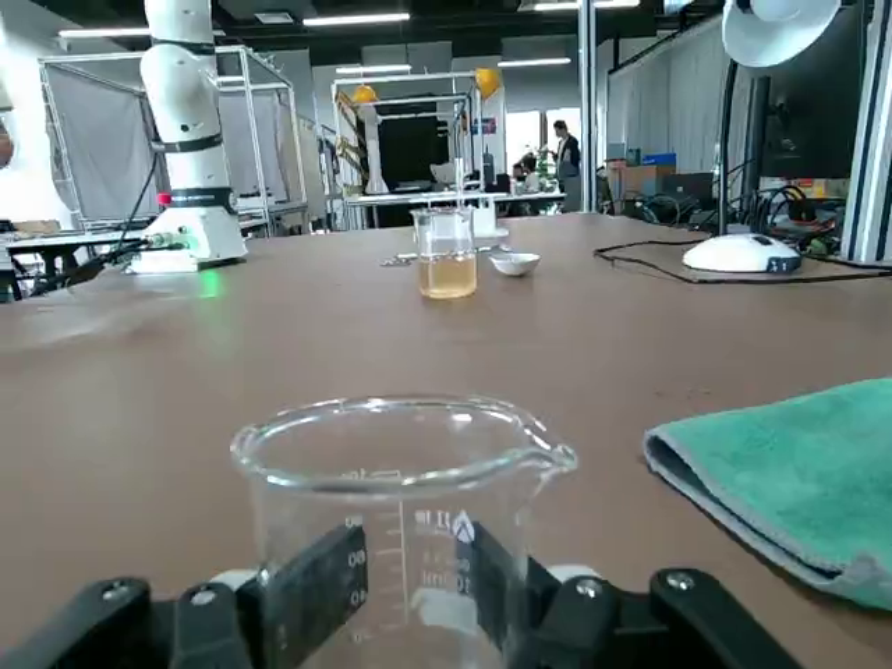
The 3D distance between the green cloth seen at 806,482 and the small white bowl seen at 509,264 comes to 543 millimeters.
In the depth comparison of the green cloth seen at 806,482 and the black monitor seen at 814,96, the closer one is the green cloth.
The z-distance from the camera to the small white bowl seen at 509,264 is 723 millimeters.
